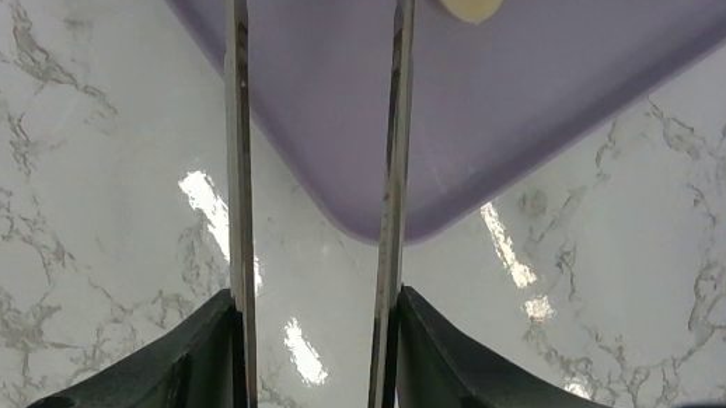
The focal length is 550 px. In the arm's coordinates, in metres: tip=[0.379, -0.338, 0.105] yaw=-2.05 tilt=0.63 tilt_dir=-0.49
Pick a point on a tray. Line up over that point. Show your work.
Tray: at (594, 25)
Where the gripper would land: (315, 223)
Offset right in the picture ≈ 0.110 m
Offset up in the picture ≈ 0.080 m
Picture right, in the arm's axes = (cos(yaw), sin(yaw)) = (cos(-2.05), sin(-2.05)) = (-0.461, -0.887)
Picture up, in the arm's axes = (-sin(yaw), cos(yaw)) = (0.887, -0.461)
Move = offset right * picture right + offset up * picture up = 0.110 * (-0.461, -0.887) + 0.080 * (0.887, -0.461) = (0.020, -0.134) m
Goal = tip + move = (0.379, -0.338) + (0.020, -0.134) = (0.399, -0.472) m
Length of the move = sqrt(0.020^2 + (-0.134)^2) = 0.135 m
Lined up before the move (within 0.02 m)? 0.135 >= 0.02, so no
